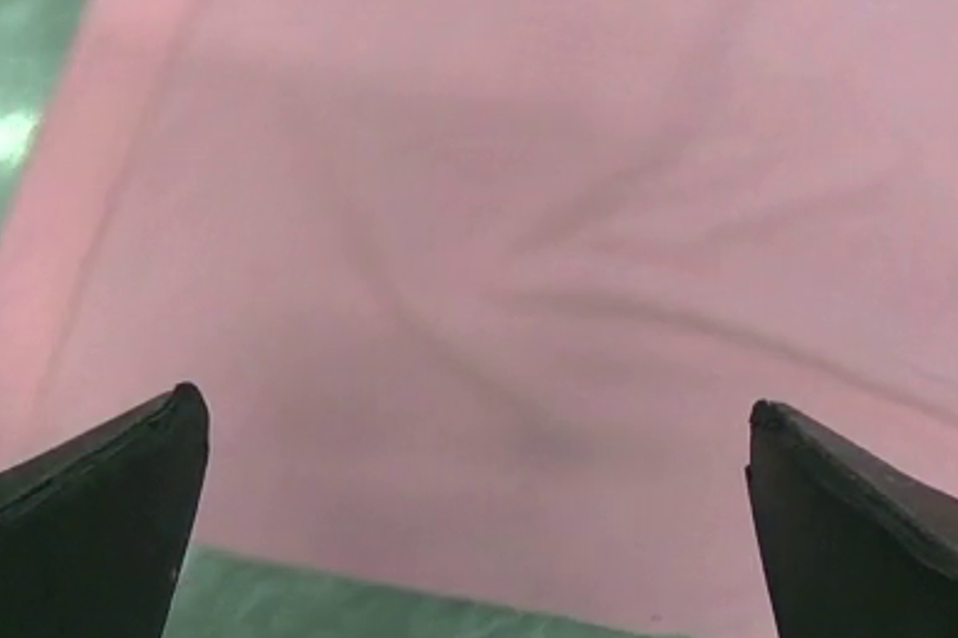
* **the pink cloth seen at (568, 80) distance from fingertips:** 15.4 cm
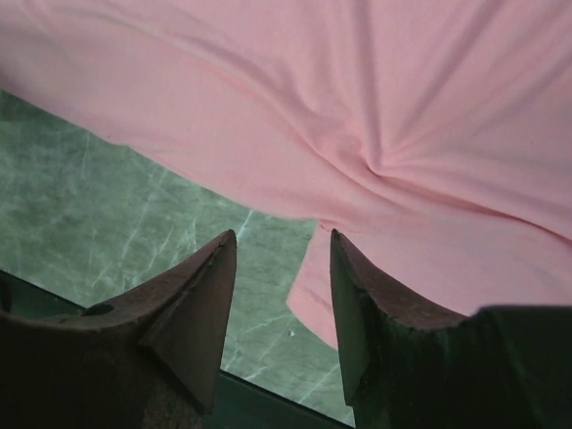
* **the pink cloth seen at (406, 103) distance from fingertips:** 12.8 cm
